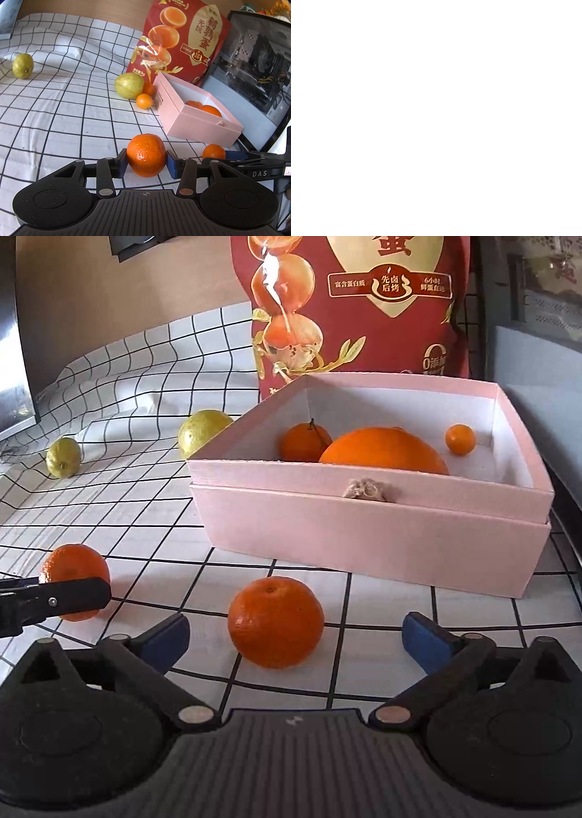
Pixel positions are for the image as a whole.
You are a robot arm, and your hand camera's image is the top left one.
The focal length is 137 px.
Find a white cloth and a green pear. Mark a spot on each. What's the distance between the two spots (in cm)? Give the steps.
White cloth: pixel (63, 108), depth ≈ 19.4 cm
Green pear: pixel (128, 84), depth ≈ 27.1 cm
Gap across the image ≈ 11.3 cm
Depth gap = 27.1 − 19.4 = 7.7 cm
Straight-line distance = √(gap across the image² + depth gap²) = √(11.3² + 7.7²) = 13.7 cm
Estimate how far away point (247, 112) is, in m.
0.304
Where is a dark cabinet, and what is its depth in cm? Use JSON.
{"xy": [254, 72], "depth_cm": 29.8}
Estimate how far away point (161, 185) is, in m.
0.152
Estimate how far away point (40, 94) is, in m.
0.195
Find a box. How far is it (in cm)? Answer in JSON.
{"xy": [198, 125], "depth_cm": 23.8}
